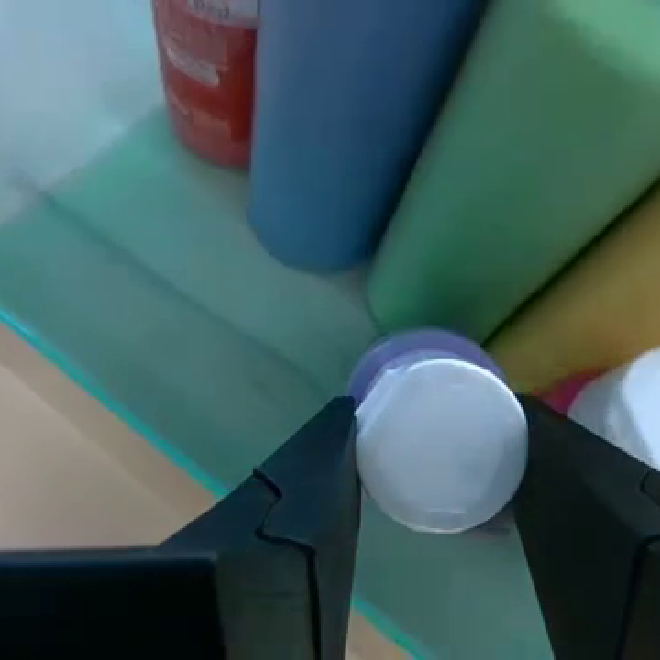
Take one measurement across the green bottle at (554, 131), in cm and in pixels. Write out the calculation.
True size ≈ 4.4 cm
Endpoints: (473, 44), (625, 208)
Apparent size = √((625 - 473)² + (208 - 44)²) = 224 px
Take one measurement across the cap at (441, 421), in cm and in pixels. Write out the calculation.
True size ≈ 2.8 cm
Endpoints: (441, 358), (441, 532)
Apparent size = 532 - 358 = 174 px
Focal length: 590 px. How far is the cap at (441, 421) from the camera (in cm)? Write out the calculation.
Depth = focal length × true size / apparent size = 590 × 2.8 / 174 = 9.5 cm
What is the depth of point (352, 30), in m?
0.116
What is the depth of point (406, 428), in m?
0.093
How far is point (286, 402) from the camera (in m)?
0.192
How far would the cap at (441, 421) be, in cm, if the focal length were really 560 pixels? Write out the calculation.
Depth = focal length × true size / apparent size = 560 × 2.8 / 174 = 9.0 cm
